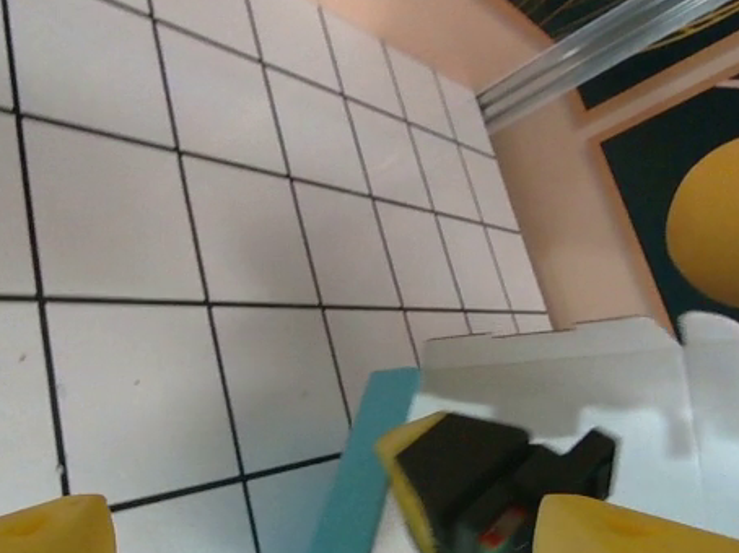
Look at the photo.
| sensor-to-box at column 577, row 386 distance | 36.0 cm. |
| the spot at pixel column 604, row 60 depth estimate | 77.5 cm. |
| the spot at pixel column 274, row 501 z distance from camera | 35.3 cm. |
| depth offset the spot at pixel column 529, row 205 relative to the spot at pixel column 183, row 184 | 43.9 cm. |
| the spot at pixel column 334, row 492 vs the spot at pixel column 227, row 56 closest | The spot at pixel column 334, row 492. |
| the spot at pixel column 498, row 392 z-depth | 37.6 cm. |
